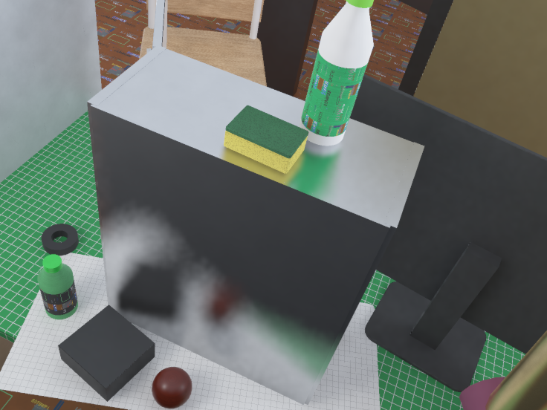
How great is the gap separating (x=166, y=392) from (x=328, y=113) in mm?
521

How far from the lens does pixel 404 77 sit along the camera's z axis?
259.5cm

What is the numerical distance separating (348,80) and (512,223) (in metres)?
0.40

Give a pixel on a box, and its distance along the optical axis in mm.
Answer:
(107, 352), 902 mm

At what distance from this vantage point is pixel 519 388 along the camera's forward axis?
2.320 ft

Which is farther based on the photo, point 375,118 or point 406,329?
point 406,329

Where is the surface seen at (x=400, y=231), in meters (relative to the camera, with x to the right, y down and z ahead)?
(0.228, 0.047, 0.966)

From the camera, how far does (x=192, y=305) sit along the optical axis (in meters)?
0.88

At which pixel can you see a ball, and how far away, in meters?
(172, 388), 0.866 meters

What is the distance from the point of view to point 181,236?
77.0 centimetres

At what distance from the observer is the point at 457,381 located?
40.15 inches

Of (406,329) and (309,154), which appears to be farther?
(406,329)

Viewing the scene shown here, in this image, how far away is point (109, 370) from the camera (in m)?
0.88

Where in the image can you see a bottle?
(57, 288)

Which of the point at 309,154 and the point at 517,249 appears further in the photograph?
the point at 517,249

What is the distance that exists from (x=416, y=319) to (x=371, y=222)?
0.56 meters

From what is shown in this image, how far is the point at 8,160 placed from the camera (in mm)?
1180

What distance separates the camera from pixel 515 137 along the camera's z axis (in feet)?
6.42

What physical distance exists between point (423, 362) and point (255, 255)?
1.621ft

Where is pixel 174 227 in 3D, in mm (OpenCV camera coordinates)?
(-141, 32, 763)
